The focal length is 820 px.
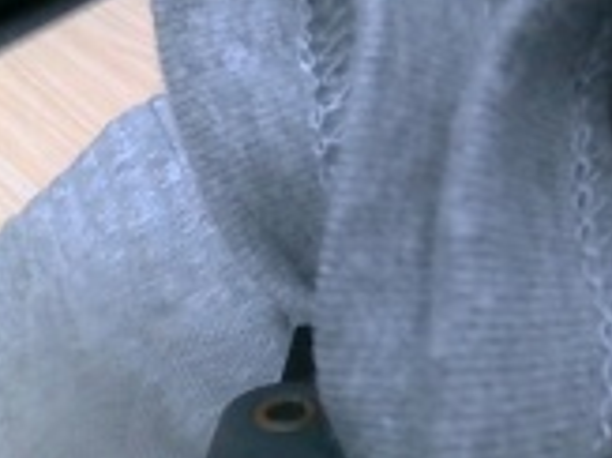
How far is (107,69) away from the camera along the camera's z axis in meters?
0.547

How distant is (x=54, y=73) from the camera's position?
0.547 m

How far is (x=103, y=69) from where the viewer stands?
1.796 ft

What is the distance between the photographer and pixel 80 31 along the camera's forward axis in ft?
1.882
